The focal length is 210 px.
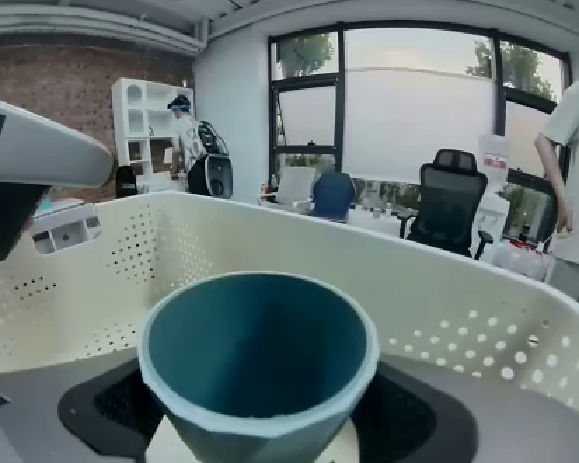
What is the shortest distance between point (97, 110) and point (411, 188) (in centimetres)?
352.3

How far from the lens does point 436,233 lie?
154.0 centimetres

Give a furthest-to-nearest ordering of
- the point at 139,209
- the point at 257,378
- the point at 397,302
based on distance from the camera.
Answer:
the point at 139,209, the point at 397,302, the point at 257,378

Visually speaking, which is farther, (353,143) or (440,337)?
(353,143)

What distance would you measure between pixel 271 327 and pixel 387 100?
8.745 ft

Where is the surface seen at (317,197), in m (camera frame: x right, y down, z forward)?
(0.302, -0.368, 2.275)

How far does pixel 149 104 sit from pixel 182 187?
1.094m

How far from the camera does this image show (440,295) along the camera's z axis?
0.309 ft

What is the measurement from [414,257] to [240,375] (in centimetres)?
10.1

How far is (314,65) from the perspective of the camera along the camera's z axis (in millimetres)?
2237

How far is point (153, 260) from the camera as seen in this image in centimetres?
22.7

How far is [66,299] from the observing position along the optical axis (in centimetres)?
14.3

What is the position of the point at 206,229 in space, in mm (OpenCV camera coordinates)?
(-80, -3, 195)

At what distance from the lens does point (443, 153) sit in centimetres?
142.8

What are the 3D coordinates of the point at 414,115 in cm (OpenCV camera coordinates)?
(133.1, -121.5, 198.5)

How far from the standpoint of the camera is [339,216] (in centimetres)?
208.1

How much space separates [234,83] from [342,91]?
4.466ft

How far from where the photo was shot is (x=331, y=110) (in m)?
2.336

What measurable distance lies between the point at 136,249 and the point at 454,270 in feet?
0.931

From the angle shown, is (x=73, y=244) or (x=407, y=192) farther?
(x=407, y=192)

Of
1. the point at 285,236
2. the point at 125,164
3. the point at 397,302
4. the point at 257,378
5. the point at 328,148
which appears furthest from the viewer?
the point at 328,148

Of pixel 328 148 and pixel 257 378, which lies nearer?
pixel 257 378

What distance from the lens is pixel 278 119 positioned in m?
2.664
